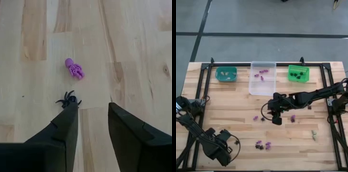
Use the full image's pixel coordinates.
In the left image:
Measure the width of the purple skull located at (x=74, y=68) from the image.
17 millimeters

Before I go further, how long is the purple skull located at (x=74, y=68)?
35 millimeters

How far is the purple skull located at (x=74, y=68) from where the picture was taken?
218 millimeters

